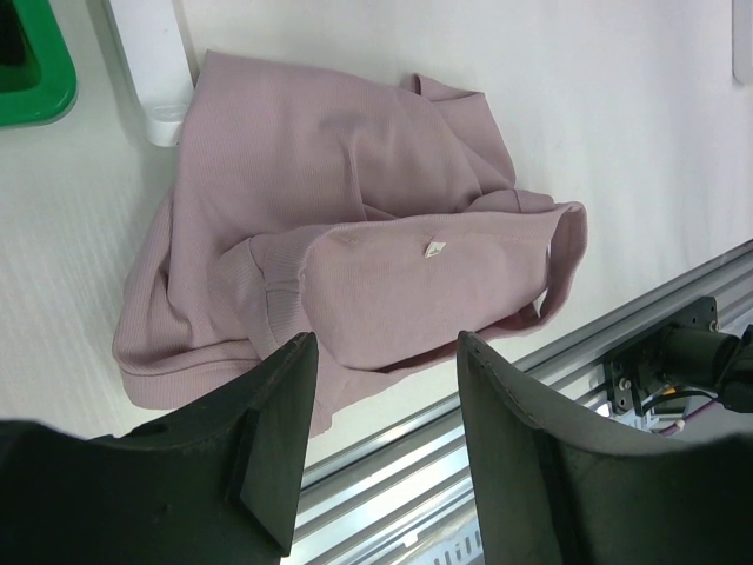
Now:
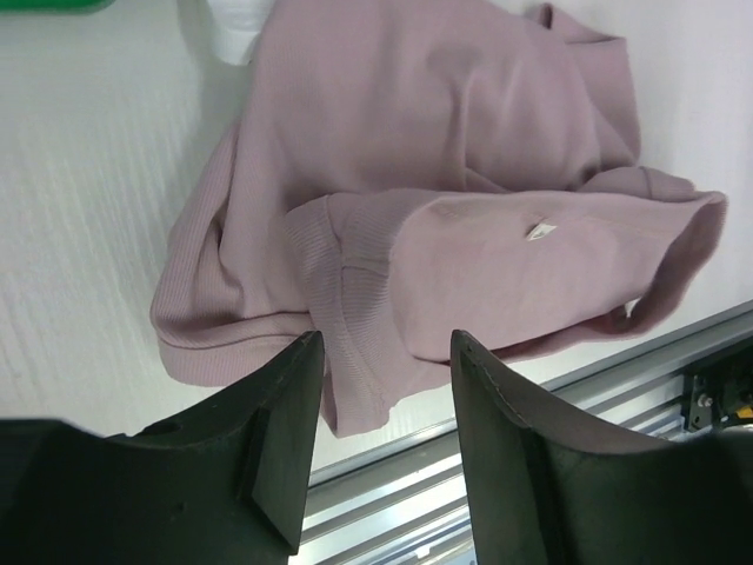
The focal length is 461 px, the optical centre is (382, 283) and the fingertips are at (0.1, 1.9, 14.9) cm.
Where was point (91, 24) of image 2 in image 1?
[49, 127]
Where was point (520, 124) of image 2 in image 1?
[404, 166]
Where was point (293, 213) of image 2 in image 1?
[225, 256]
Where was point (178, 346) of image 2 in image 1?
[138, 375]
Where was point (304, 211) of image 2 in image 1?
[232, 252]
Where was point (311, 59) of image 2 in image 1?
[225, 136]
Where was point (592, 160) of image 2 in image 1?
[472, 188]
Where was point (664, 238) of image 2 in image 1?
[539, 243]
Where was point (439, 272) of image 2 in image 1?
[354, 291]
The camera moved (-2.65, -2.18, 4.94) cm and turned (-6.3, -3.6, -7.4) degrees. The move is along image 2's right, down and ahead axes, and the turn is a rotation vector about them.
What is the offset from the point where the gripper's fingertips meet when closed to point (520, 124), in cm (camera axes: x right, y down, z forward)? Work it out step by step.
In image 1: (404, 166)
Lens distortion: small
Corrected for the turn = (404, 166) rotated by (6.3, 3.6, 7.4) degrees = (453, 115)
Disparity in x = 453 - 520 = -67 px
Pixels from centre = 453 - 382 = 71 px
Depth = (focal length * move right - pixels from centre * move ahead) / disparity = (461 * (-2.65) - 71 * 4.94) / (-67) = (-1221.65 - 350.74) / (-67) = -1572.39 / (-67) = 23.5 cm
Right of the camera = (x - centre x) * depth / focal length = (520 - 382) * 23.5 / 461 = 7.0 cm
Down from the camera = (y - centre y) * depth / focal length = (124 - 283) * 23.5 / 461 = -8.1 cm
Offset = (right, down, depth) - fingertips = (7.0, -8.1, 23.5) - (0.1, 1.9, 14.9) = (6.9, -10.0, 8.6) cm
Would closing now pinch that exact spot? no
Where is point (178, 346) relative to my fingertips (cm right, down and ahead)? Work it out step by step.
In image 1: (138, 375)
Lens distortion: small
Corrected for the turn = (138, 375) rotated by (6.3, 3.6, 7.4) degrees = (170, 293)
Disparity in y = 293 - 346 = -53 px
Pixels from centre = 293 - 283 = 10 px
Depth = (focal length * move down - pixels from centre * move ahead) / disparity = (461 * (-2.18) - 10 * 4.94) / (-53) = (-1004.98 - 49.4) / (-53) = -1054.38 / (-53) = 19.9 cm
Right of the camera = (x - centre x) * depth / focal length = (178 - 382) * 19.9 / 461 = -8.8 cm
Down from the camera = (y - centre y) * depth / focal length = (346 - 283) * 19.9 / 461 = 2.7 cm
Offset = (right, down, depth) - fingertips = (-8.8, 2.7, 19.9) - (0.1, 1.9, 14.9) = (-8.9, 0.8, 5.0) cm
Would closing now pinch that exact spot? no
